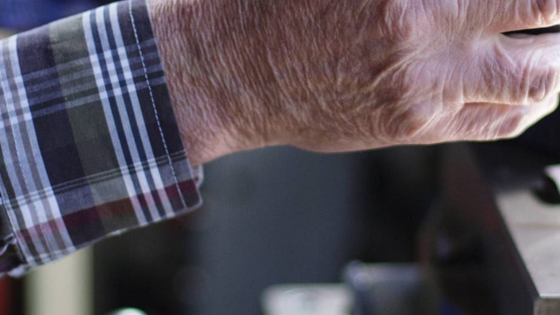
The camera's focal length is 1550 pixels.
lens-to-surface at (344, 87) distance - 56.1 cm.
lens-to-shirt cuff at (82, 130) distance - 57.3 cm.
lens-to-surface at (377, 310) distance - 70.4 cm.
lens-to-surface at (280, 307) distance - 83.1 cm.
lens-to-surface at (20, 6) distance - 90.7 cm.
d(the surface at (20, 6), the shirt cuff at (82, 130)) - 34.3 cm.
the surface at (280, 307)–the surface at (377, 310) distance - 13.3 cm.
